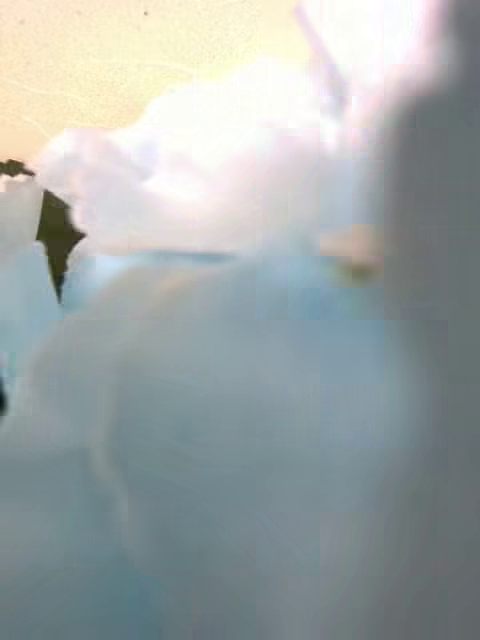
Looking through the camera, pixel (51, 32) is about ten centimetres away.
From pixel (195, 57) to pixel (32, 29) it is four centimetres.
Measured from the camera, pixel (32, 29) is ten centimetres away.
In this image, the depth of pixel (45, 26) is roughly ten centimetres.
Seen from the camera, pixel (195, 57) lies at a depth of ten centimetres.
